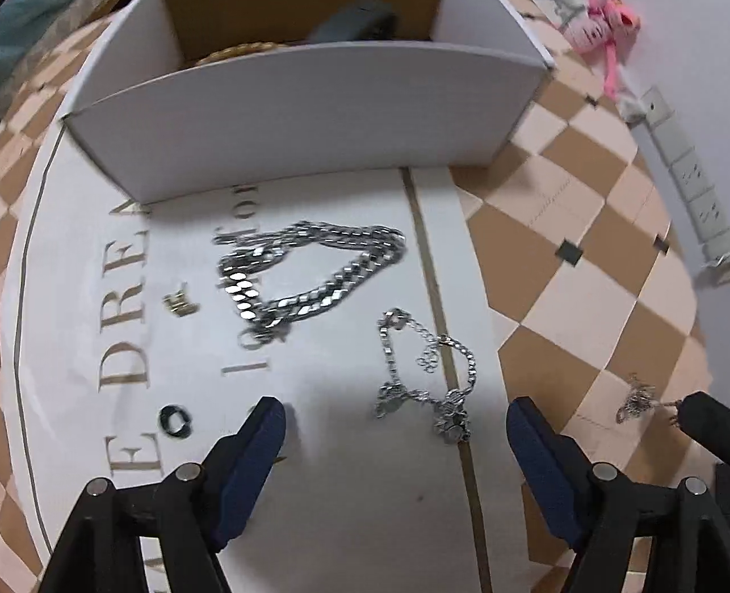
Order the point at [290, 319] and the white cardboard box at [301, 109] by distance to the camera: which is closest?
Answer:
white cardboard box at [301, 109]
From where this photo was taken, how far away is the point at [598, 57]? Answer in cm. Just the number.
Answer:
52.8
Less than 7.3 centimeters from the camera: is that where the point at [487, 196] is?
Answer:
No
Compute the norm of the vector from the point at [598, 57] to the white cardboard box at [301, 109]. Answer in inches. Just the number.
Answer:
33.4
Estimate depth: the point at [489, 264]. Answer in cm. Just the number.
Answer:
14.7
